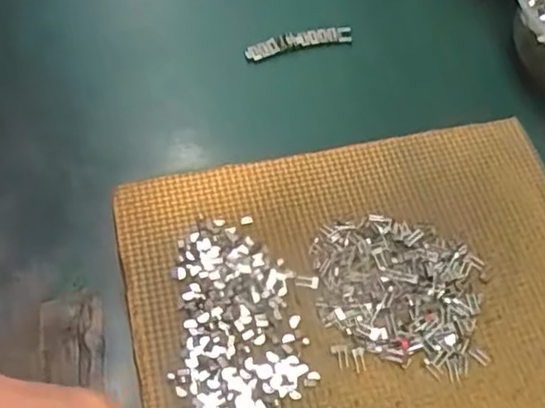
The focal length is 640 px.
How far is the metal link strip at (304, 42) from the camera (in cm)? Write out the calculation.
Edge pixels: (244, 54), (351, 31)
Physical size ~ 7.7 cm
Apparent size = sqrt((351 - 244)**2 + (54 - 31)**2) = 109 px
Distance = focal length * physical size / apparent size = 640 * 7.7 / 109 = 45.2 cm
